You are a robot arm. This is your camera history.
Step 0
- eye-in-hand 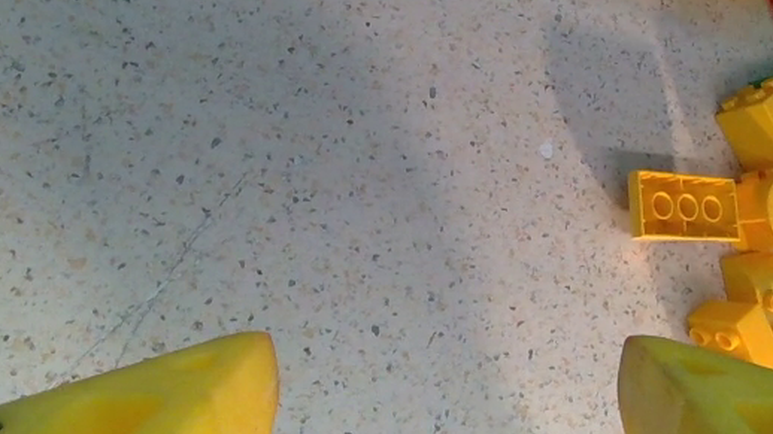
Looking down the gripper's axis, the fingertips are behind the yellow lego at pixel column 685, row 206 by 7.0 inches.
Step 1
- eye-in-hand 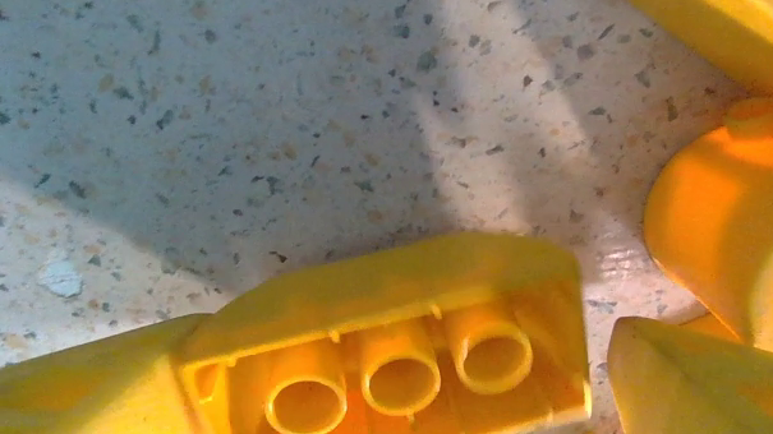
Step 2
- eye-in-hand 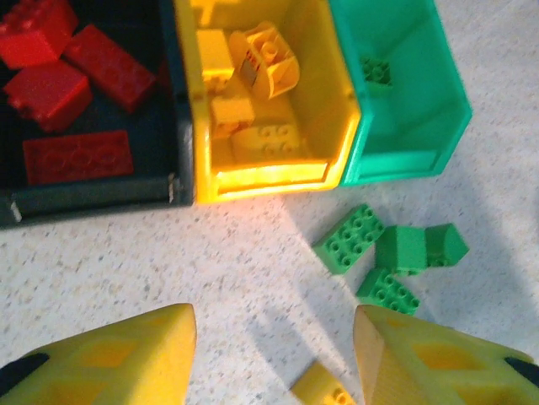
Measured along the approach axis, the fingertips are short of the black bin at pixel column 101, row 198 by 4.7 inches.
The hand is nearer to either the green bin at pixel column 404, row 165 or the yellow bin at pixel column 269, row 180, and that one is the yellow bin.
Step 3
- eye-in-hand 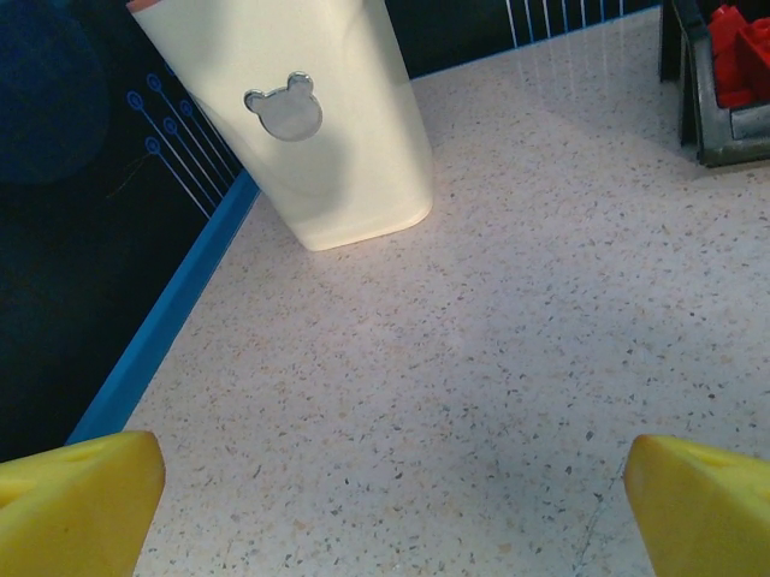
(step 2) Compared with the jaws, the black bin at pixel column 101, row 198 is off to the left.
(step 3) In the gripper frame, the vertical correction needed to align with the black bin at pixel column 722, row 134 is 1.3 inches up.
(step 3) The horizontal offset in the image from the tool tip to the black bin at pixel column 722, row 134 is 7.0 inches right.
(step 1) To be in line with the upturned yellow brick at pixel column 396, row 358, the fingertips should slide 0.1 inches left.
